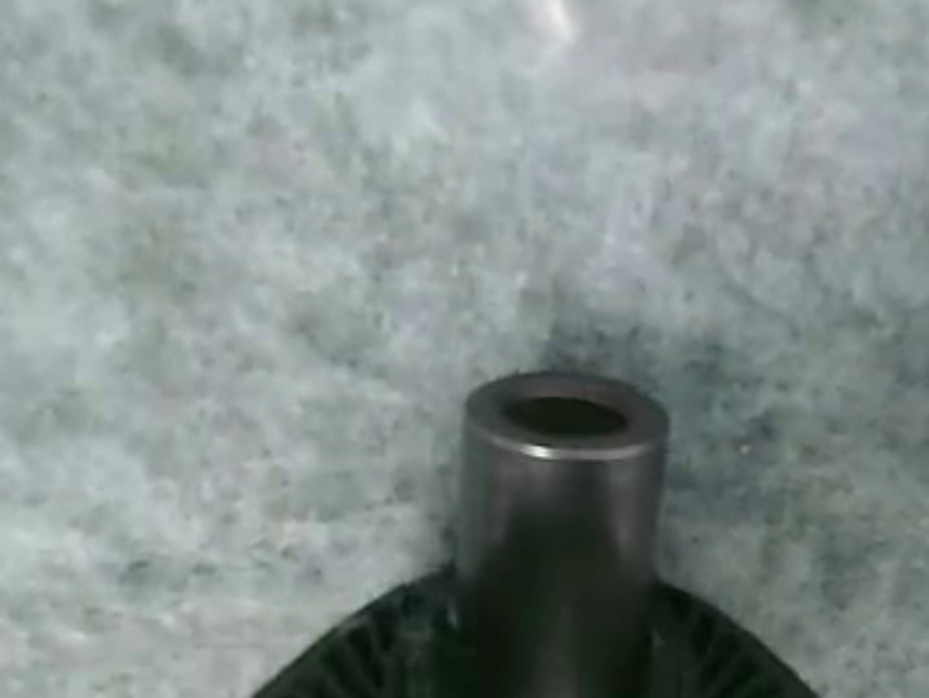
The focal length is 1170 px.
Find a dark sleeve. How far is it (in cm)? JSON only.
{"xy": [564, 553], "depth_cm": 10.3}
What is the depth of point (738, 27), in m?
0.11
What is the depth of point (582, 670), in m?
0.11
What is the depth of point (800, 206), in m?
0.11
